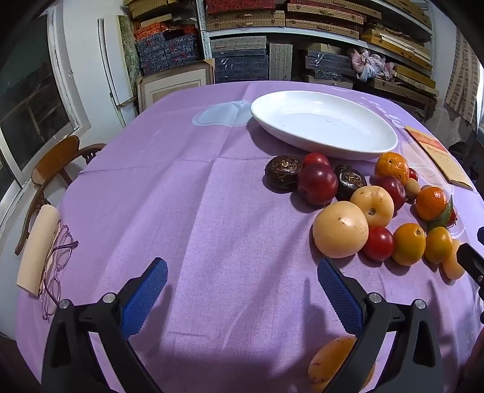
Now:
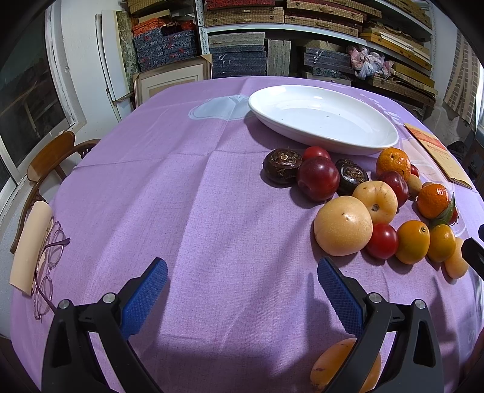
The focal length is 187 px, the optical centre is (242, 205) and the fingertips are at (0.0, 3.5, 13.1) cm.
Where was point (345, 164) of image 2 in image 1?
[344, 170]
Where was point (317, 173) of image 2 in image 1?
[316, 179]
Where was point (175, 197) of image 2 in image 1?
[181, 202]
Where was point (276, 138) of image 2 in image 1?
[278, 144]
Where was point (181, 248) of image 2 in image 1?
[188, 250]
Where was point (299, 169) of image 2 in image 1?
[299, 175]
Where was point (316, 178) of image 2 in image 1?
[315, 184]
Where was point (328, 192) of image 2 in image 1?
[327, 197]
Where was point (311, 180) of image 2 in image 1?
[310, 186]
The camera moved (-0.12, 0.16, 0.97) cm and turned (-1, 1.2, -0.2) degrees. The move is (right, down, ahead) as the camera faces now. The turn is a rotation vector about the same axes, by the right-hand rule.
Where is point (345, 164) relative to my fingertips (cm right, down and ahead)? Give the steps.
Match in image 1: (344, 170)
Lens distortion: too large to triangulate
Depth ~ 17.1 cm
Right of the camera ~ 10.7 cm
Down from the camera ~ -4.3 cm
Offset = (right, down, depth) - fingertips = (10.7, -4.3, 17.1) - (0.0, 3.5, 13.1) = (10.7, -7.8, 4.0) cm
Between the fingers? no
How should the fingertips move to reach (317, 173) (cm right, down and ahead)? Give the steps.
Match in image 1: (316, 179)
Lens distortion: small
Corrected for the turn = (316, 179) rotated by (1, -1.2, 0.2) degrees = (312, 176)
Parallax in x = 312 - 317 = -5 px, too small to triangulate
Depth ~ 14.8 cm
Right of the camera ~ 6.4 cm
Down from the camera ~ -2.7 cm
Offset = (right, down, depth) - fingertips = (6.4, -2.7, 14.8) - (0.0, 3.5, 13.1) = (6.4, -6.2, 1.7) cm
Between the fingers? no
